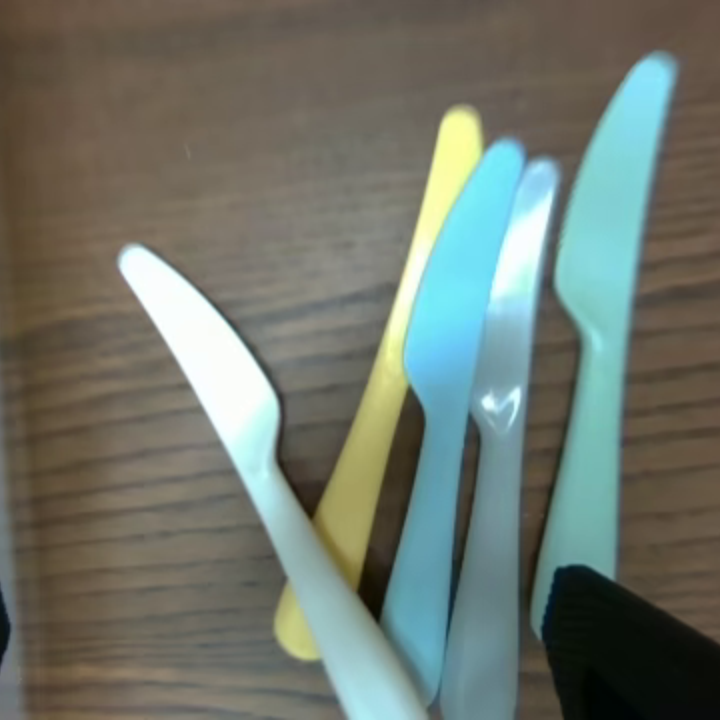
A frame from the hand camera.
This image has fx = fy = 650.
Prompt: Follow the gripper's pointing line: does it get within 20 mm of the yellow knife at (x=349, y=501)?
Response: no

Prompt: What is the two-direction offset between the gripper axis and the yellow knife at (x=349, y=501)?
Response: 25 mm to the right and 53 mm down

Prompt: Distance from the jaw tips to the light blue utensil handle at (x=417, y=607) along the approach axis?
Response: 78 mm

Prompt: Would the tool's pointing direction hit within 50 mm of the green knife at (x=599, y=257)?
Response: no

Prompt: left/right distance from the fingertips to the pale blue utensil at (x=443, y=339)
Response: 52 mm to the right

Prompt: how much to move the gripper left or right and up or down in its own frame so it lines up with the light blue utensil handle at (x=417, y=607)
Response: 46 mm to the right and 81 mm down

